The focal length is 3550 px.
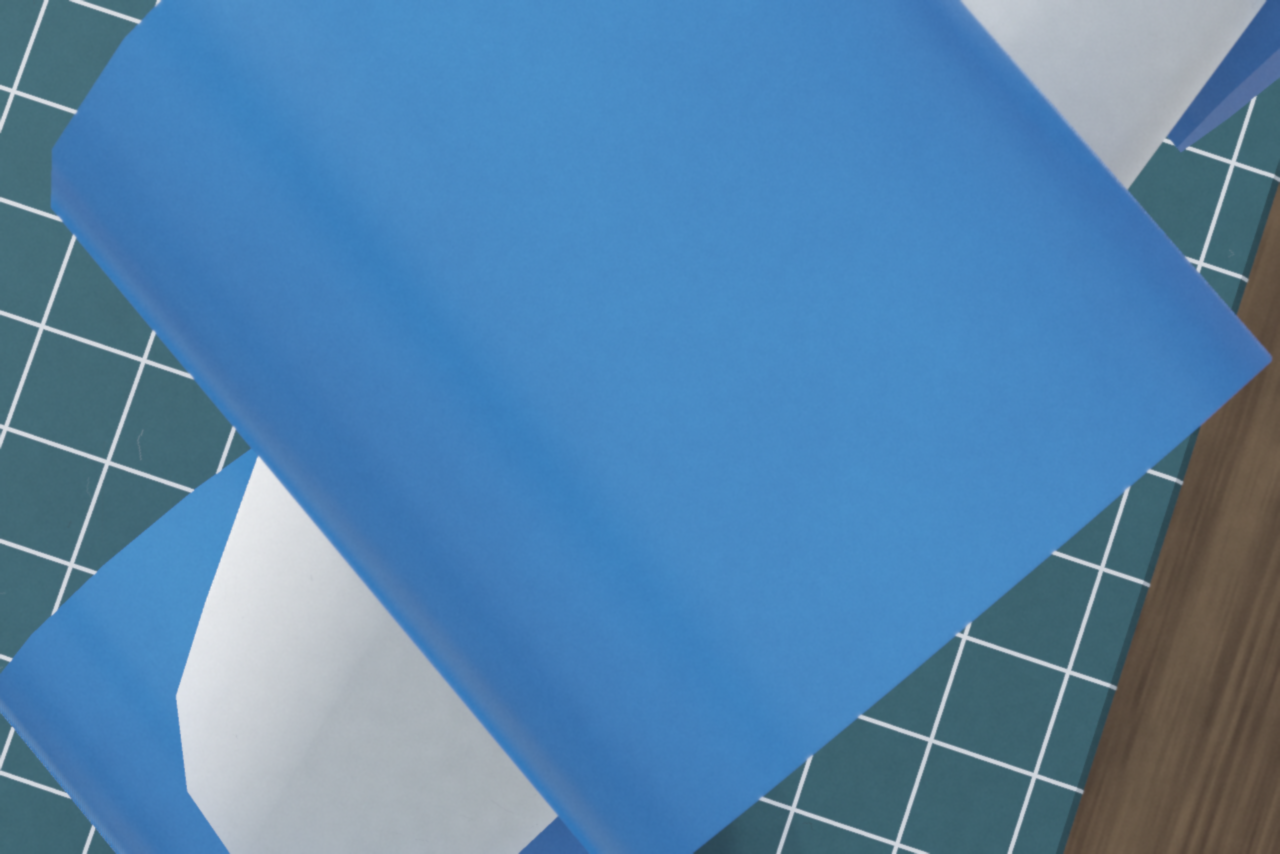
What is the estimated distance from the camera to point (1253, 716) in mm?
1617

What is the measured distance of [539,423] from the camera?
0.361 metres

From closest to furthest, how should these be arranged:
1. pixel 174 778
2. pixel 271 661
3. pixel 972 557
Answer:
pixel 972 557
pixel 271 661
pixel 174 778

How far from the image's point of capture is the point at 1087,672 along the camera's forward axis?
863mm

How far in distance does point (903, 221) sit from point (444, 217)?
0.047 meters

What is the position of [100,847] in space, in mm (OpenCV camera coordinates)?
(-130, 102, 858)

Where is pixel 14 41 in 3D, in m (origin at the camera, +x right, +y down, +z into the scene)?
(-0.155, -0.095, 0.879)

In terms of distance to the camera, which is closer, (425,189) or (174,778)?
(425,189)

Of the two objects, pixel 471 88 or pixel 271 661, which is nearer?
pixel 471 88

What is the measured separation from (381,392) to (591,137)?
0.116 ft

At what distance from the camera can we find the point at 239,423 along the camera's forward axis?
15.69 inches

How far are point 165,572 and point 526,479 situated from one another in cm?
28.6

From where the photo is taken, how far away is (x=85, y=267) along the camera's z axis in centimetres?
87.3

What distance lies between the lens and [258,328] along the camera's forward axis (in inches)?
14.82

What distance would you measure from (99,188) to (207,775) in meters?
0.248

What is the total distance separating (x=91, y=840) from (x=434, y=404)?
1.694ft

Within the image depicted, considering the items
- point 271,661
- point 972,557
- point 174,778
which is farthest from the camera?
point 174,778

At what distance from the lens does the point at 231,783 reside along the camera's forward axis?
60.0cm

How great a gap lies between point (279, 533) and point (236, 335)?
0.100 meters

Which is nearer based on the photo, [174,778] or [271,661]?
[271,661]

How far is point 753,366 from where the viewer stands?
1.167 feet

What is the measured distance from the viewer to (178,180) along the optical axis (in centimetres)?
37.4

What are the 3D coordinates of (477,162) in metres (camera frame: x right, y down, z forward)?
(-0.016, -0.027, 0.358)
